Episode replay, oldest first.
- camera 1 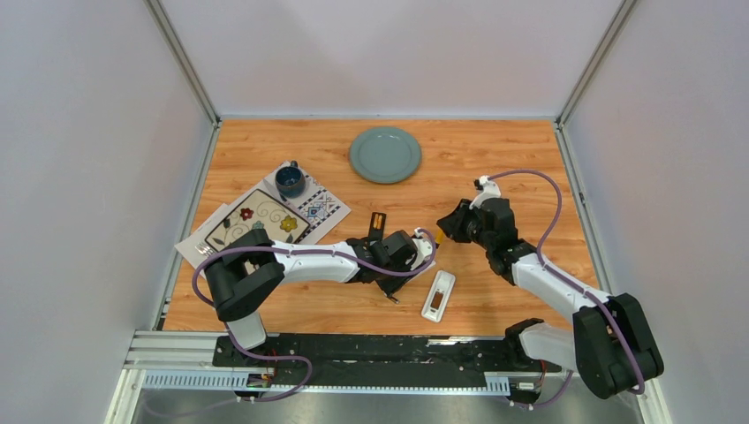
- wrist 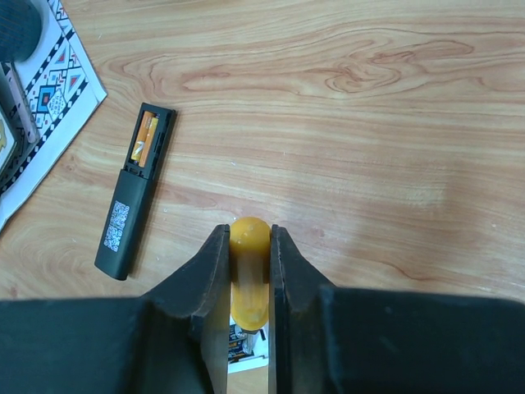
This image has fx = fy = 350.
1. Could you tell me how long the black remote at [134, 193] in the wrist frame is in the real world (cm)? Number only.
14.8
